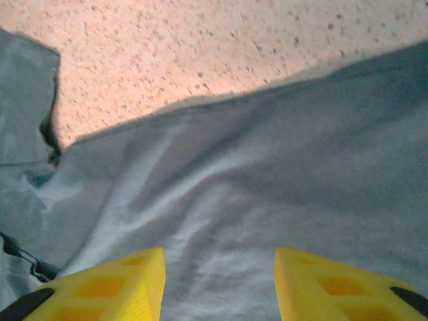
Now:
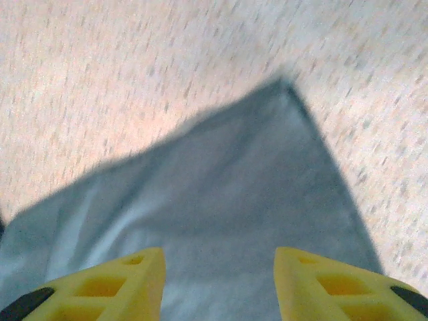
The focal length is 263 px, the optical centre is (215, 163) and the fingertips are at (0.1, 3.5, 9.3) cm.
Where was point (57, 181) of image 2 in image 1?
[130, 111]
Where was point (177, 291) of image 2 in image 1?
[258, 259]
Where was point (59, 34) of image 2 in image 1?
out of view
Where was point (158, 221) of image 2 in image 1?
[252, 177]
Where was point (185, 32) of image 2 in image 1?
out of view
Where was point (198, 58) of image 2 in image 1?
out of view
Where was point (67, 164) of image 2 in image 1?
[146, 92]
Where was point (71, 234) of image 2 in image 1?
[139, 172]
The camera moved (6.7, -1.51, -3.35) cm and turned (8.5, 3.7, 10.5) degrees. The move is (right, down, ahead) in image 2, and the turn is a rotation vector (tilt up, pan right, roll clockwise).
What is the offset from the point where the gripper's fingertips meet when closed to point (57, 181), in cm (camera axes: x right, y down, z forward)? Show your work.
In image 1: (130, 111)
Lens distortion: small
With the camera's turn undone = (130, 111) rotated by (-8.5, -3.7, -10.5) degrees = (108, 168)
Shift in x = 108 - 57 = 51 px
Pixels from centre = 108 - 215 = -107 px
Depth = (focal length * move right - pixels from centre * move ahead) / shift = (263 * 6.7 - (-107) * (-3.35)) / 51 = (1762.1 - 358.45) / 51 = 1403.65 / 51 = 27.5 cm
Right of the camera = (x - centre x) * depth / focal length = (57 - 215) * 27.5 / 263 = -16.5 cm
Down from the camera = (y - centre y) * depth / focal length = (181 - 163) * 27.5 / 263 = 1.9 cm
From the fingertips = (right, down, depth) - fingertips = (-16.5, 1.9, 27.5) - (0.1, 3.5, 9.3) = (-16.6, -1.6, 18.2) cm
Would closing now pinch that exact spot? no
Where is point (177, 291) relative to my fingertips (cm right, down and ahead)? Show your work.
In image 1: (258, 259)
Lens distortion: small
With the camera's turn undone = (258, 259) rotated by (-8.5, -3.7, -10.5) degrees = (264, 296)
Shift in x = 264 - 177 = 87 px
Pixels from centre = 264 - 215 = 49 px
Depth = (focal length * move right - pixels from centre * move ahead) / shift = (263 * 6.7 - 49 * (-3.35)) / 87 = (1762.1 - (-164.15)) / 87 = 1926.25 / 87 = 22.1 cm
Right of the camera = (x - centre x) * depth / focal length = (177 - 215) * 22.1 / 263 = -3.2 cm
Down from the camera = (y - centre y) * depth / focal length = (291 - 163) * 22.1 / 263 = 10.8 cm
From the fingertips = (right, down, depth) - fingertips = (-3.2, 10.8, 22.1) - (0.1, 3.5, 9.3) = (-3.3, 7.3, 12.8) cm
Would closing now pinch that exact spot? no
